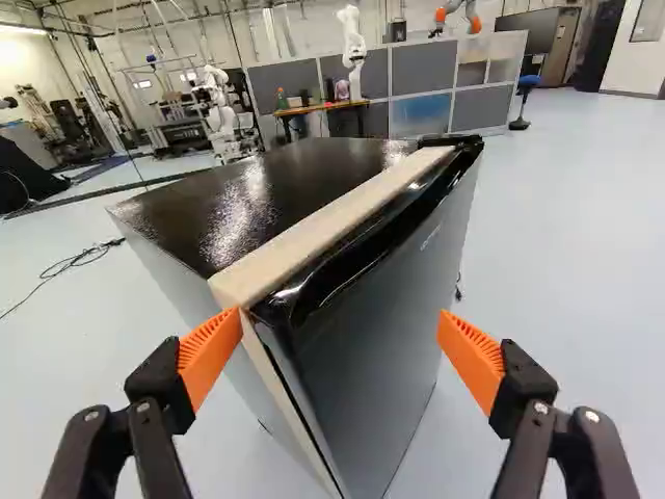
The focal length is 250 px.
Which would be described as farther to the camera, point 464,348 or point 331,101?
point 331,101

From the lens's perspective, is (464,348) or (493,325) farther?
(493,325)

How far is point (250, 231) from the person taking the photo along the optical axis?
0.252 meters

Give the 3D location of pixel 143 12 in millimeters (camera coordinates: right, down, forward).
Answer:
(-3949, -4911, 4542)

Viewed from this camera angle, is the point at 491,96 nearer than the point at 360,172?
No

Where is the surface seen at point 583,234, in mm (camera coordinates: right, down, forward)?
(1485, -174, 1510)

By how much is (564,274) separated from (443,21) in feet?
11.375

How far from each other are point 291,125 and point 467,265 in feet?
9.479

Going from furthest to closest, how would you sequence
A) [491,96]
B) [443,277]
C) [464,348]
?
[491,96] → [443,277] → [464,348]

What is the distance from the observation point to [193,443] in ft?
2.599

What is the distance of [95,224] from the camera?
253.8 centimetres

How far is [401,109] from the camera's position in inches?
128.39

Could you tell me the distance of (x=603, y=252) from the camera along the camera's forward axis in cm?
136.1

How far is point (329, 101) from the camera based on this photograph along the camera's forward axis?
116.22 inches

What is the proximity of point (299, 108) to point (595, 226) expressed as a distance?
2832 millimetres

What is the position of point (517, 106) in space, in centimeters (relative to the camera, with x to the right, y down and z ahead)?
(303.2, -272.3, 423.8)

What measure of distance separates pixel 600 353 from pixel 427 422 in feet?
2.380

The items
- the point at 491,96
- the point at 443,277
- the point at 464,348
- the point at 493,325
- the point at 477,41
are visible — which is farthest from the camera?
the point at 491,96

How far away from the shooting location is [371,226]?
0.243 m

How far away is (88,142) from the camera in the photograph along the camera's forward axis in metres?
5.446

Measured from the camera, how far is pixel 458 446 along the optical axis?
719mm

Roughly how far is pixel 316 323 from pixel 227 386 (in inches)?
38.45

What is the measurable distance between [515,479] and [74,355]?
5.794 feet
